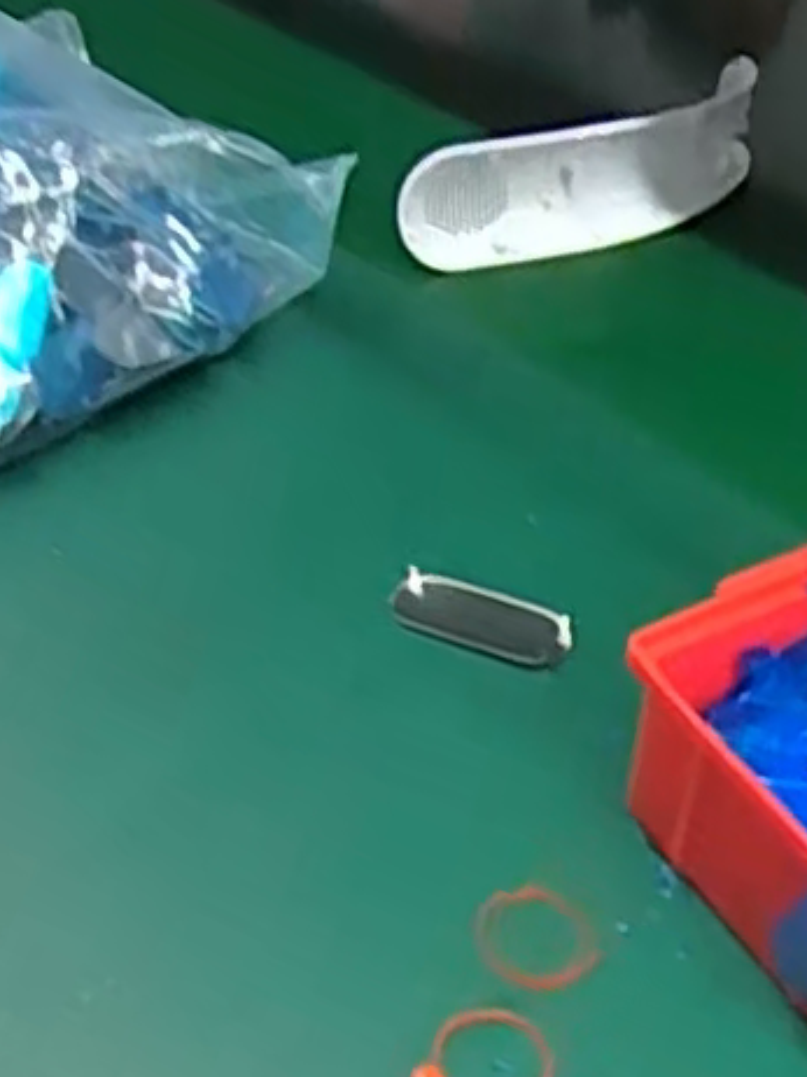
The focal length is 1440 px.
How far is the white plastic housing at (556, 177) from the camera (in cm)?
62.9
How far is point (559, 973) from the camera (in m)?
0.377
